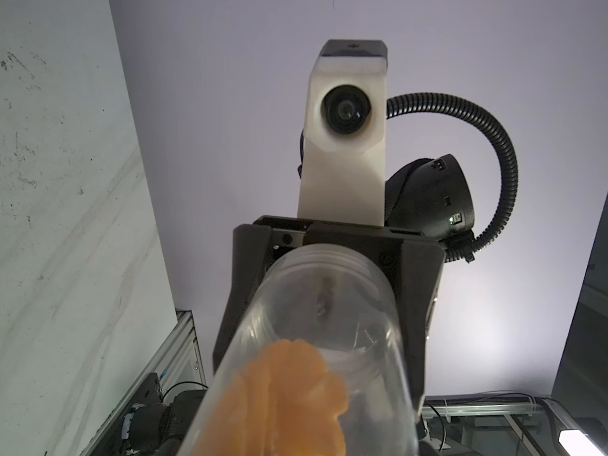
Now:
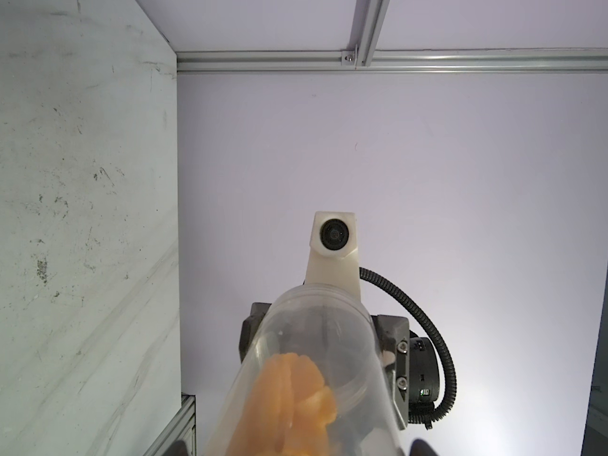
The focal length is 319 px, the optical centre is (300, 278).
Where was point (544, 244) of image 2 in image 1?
[554, 109]
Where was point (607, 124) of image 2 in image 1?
out of view
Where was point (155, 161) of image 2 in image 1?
[85, 45]
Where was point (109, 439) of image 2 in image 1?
[101, 358]
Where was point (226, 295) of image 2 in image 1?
[205, 206]
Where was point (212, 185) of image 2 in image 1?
[166, 74]
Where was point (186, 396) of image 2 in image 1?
[181, 311]
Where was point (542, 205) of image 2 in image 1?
[557, 58]
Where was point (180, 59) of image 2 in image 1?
out of view
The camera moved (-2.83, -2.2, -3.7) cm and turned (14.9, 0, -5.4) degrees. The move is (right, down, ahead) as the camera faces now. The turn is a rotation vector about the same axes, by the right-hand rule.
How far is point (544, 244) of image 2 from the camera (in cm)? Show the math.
In image 1: (554, 109)
Lens distortion: small, but non-square pixels can throw off triangulation
Estimated depth ≈ 70.9 cm
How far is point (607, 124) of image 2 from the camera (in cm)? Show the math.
In image 1: out of view, so can't triangulate
Estimated depth ≈ 67.3 cm
